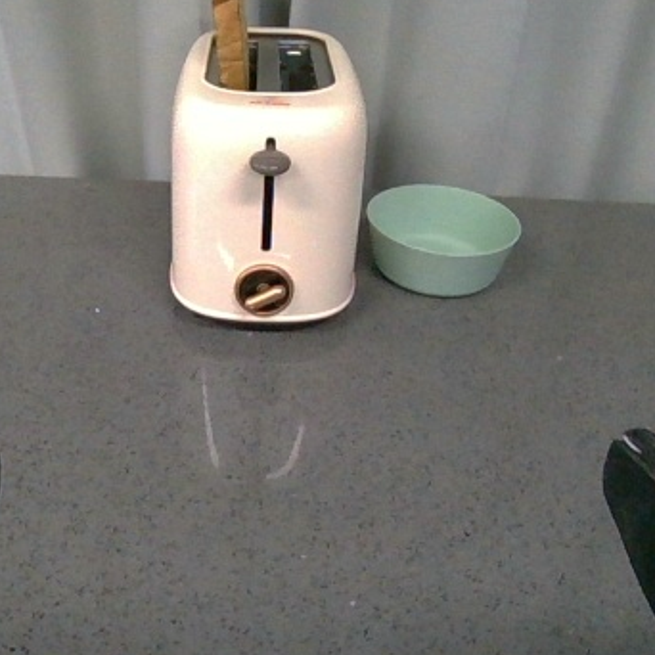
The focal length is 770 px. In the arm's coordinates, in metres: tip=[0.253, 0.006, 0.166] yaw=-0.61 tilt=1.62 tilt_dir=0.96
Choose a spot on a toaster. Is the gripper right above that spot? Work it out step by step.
Toaster: at (269, 156)
Spot straight below the gripper: below the image
Gap right in the image ≈ 0.020 m
Gap up in the image ≈ 0.357 m
Image right, in the arm's axes = (cos(yaw), sin(yaw)) = (cos(-0.61), sin(-0.61)) = (0.820, -0.573)
Image up, in the arm's axes = (-sin(yaw), cos(yaw)) = (0.573, 0.820)
Move = gap right * image right + gap up * image up = 0.020 * (0.820, -0.573) + 0.357 * (0.573, 0.820) = (0.221, 0.281) m
Target = tip + move = (0.253, 0.006) + (0.221, 0.281) = (0.474, 0.287) m
Length of the move = sqrt(0.221^2 + 0.281^2) = 0.357 m
Lined up (within 0.02 m)? 0.357 >= 0.02, so no
